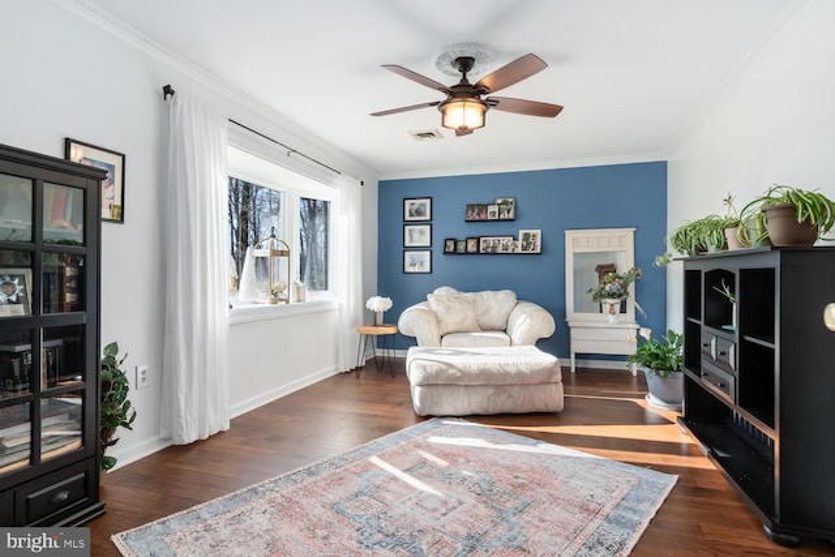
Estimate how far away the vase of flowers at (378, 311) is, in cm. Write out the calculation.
Opposite edges: (379, 295), (379, 326)
True size ~ 33.5 cm
Size in pixels = 326 - 295 = 31 px
Focal length ~ 470 px
Distance = focal length * true size / size in pixels = 470 * 33.5 / 31 = 507.9 cm
